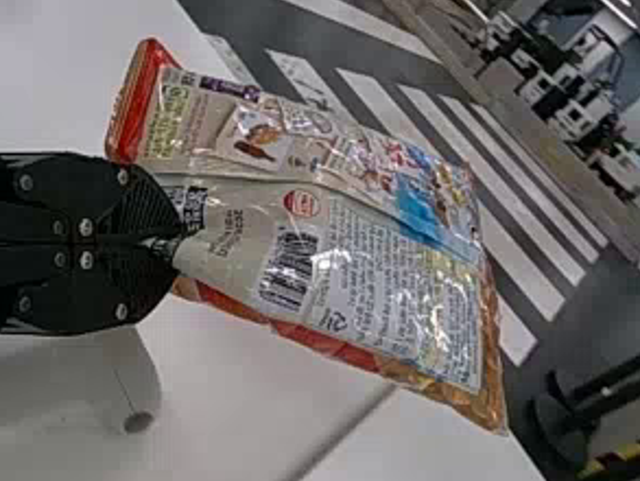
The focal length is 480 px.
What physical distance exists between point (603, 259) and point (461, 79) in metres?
2.854

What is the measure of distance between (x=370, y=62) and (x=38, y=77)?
3974mm

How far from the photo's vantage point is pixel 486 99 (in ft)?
19.891

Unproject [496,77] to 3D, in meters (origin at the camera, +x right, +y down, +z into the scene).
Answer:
(2.330, -2.146, 6.183)

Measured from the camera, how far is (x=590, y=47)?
972.6 cm

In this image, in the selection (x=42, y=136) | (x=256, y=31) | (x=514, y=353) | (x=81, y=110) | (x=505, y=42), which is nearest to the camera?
(x=42, y=136)

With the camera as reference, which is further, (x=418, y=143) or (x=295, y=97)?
(x=418, y=143)

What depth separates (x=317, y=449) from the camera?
1.152ft

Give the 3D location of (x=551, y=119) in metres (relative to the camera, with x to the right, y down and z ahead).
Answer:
(3.963, -2.079, 8.014)

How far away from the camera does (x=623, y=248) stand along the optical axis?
215.41 inches

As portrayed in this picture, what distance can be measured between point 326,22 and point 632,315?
11.975 feet

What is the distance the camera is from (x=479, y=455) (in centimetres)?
43.4

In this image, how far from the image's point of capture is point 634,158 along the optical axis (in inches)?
304.84

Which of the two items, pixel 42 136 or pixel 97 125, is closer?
pixel 42 136

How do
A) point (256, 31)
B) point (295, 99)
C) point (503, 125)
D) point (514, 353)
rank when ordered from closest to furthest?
point (514, 353)
point (295, 99)
point (256, 31)
point (503, 125)

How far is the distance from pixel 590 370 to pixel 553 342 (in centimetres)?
31.3

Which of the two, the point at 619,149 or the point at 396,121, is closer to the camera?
the point at 396,121

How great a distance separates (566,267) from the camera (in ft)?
12.154

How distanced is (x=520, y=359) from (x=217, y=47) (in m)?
2.209

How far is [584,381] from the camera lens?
2539 mm

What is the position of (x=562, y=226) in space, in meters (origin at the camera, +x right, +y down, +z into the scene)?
(2.339, -0.138, 4.518)

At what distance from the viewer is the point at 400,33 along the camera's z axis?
19.335ft

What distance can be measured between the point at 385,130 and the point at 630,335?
98.25 inches
